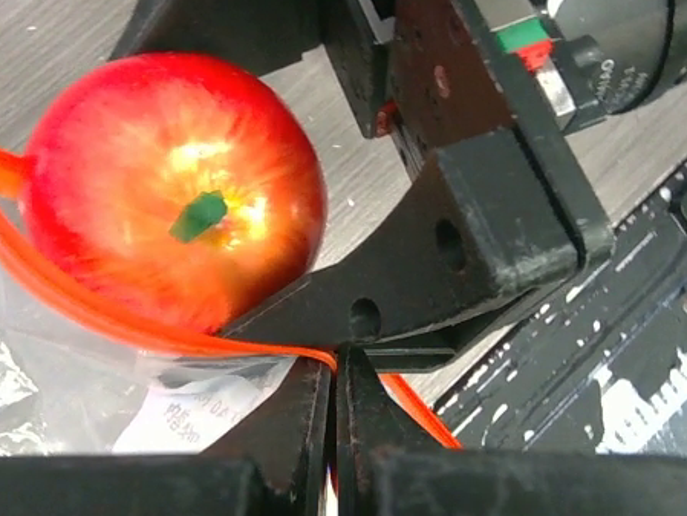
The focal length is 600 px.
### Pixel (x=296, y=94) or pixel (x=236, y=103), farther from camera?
pixel (x=296, y=94)

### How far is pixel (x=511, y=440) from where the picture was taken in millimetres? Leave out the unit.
385

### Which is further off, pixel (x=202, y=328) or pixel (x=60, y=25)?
pixel (x=60, y=25)

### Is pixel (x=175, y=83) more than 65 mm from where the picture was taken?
yes

